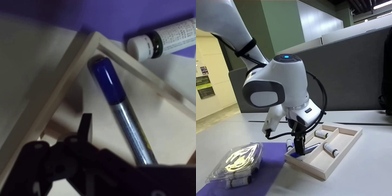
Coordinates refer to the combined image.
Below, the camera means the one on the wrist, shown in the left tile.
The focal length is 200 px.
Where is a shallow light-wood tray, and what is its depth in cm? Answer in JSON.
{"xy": [125, 61], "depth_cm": 17.4}
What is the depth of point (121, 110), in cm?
17.6
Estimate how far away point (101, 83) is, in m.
0.17
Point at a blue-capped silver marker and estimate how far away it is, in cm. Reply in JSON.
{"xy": [123, 111], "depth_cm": 17.6}
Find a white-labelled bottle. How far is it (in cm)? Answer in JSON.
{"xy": [179, 35], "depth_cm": 17.0}
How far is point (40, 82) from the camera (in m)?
0.17
